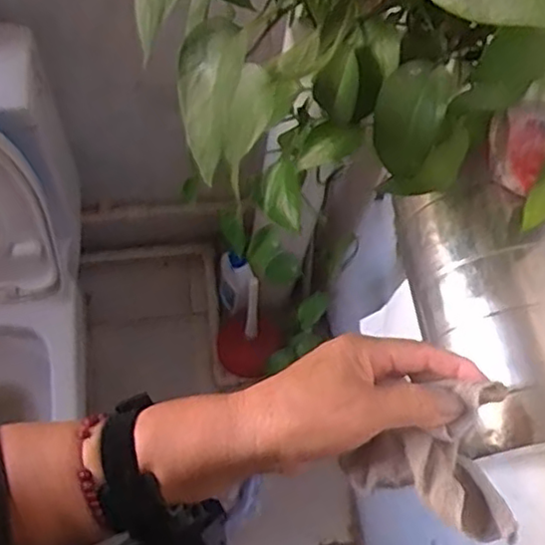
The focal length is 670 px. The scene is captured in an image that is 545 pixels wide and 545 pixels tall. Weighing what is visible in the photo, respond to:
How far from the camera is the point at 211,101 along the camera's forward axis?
40.1cm

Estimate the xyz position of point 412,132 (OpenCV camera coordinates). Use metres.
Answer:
(0.095, -0.096, 0.462)

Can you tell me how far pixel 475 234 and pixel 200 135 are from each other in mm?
245

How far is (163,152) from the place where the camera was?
4.095 feet

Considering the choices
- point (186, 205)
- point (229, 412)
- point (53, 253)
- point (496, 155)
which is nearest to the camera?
point (229, 412)

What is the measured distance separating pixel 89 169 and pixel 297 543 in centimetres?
83.6

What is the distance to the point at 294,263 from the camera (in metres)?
0.992

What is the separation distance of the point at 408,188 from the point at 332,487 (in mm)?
986

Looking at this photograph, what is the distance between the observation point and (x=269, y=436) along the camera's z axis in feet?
1.221

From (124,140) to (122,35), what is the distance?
25.2 centimetres

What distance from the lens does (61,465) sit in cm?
38.5

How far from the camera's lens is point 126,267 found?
1.526 meters

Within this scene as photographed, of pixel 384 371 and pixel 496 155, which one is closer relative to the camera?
pixel 384 371

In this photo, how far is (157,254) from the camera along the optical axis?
5.029 ft

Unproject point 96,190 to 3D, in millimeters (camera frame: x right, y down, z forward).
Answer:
(-344, -159, 1290)

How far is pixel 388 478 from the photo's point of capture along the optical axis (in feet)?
1.300

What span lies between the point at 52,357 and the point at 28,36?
540mm

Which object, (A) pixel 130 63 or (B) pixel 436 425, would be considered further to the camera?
(A) pixel 130 63

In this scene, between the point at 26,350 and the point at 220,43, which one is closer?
the point at 220,43

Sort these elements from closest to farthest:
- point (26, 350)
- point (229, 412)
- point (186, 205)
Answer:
point (229, 412), point (26, 350), point (186, 205)

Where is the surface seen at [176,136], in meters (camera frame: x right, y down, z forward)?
(-0.175, -0.250, 1.218)

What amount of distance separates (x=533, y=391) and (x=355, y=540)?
0.938 meters

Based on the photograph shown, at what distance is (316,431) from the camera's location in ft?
1.208
